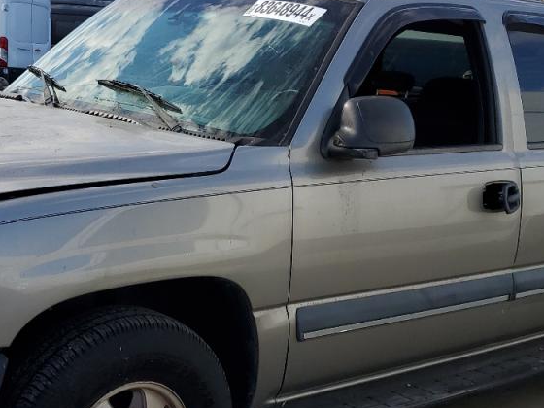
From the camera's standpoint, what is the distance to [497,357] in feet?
14.4

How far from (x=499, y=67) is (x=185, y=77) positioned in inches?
53.4

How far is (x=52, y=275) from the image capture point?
8.71ft

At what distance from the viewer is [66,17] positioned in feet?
78.7

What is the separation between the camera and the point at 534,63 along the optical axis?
442 centimetres

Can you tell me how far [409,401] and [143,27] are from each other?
1.82 metres

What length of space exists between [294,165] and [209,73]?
57 centimetres

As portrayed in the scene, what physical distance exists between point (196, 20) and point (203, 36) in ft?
0.46

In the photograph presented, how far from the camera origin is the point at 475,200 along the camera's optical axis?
395 cm

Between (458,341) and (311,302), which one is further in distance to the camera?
(458,341)

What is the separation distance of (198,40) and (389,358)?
1.40 metres

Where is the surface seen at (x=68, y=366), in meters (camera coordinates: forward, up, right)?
(2.70, -0.44, -0.55)

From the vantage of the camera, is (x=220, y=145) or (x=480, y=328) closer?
(x=220, y=145)

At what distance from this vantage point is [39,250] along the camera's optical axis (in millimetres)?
2626

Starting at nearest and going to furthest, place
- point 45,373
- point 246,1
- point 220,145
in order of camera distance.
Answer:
point 45,373 < point 220,145 < point 246,1

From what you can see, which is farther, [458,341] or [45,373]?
[458,341]

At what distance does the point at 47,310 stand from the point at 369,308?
4.30ft

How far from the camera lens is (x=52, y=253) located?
8.71ft

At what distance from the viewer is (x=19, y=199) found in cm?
266

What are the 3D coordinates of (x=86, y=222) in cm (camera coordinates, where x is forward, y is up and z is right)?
(274, -5, -51)

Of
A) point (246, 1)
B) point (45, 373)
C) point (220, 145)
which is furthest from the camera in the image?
point (246, 1)

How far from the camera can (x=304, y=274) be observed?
3365 millimetres

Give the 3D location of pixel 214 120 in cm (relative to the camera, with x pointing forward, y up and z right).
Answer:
(346, 28, -20)
